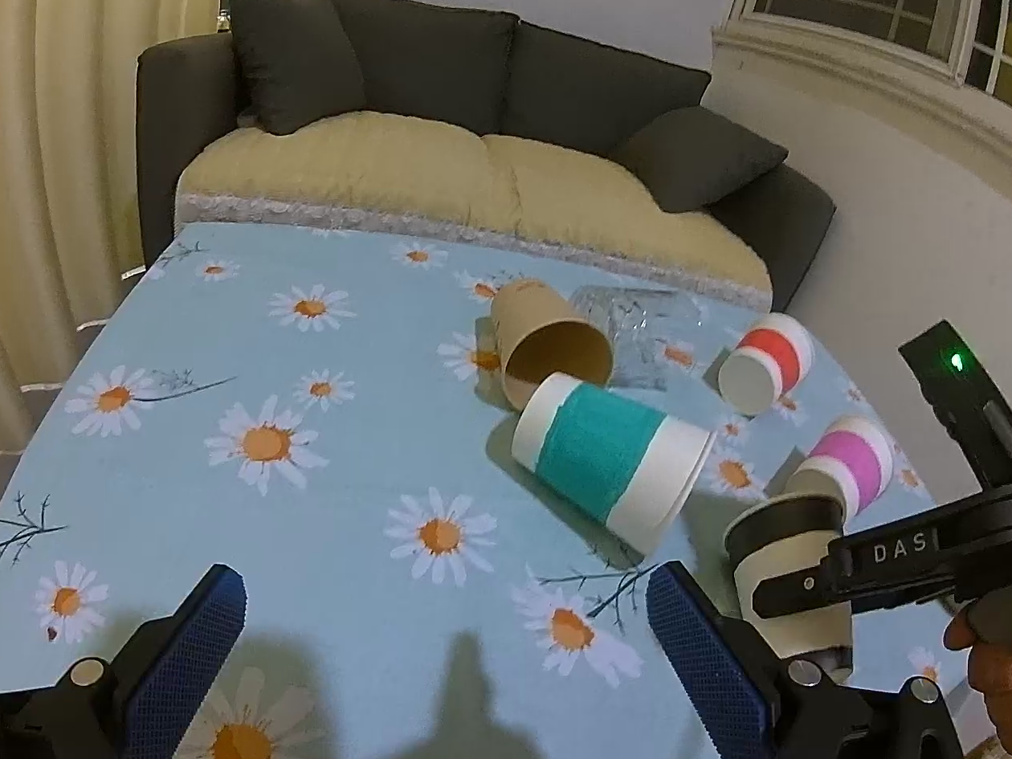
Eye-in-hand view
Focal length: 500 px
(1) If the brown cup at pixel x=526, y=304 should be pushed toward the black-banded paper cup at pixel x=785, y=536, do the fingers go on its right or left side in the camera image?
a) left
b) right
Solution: a
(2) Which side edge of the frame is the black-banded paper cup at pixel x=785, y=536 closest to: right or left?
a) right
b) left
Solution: a
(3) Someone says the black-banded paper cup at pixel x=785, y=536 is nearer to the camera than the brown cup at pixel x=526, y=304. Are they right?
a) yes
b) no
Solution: a
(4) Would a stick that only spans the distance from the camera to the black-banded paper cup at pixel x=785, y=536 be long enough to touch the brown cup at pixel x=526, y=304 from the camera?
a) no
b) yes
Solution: a
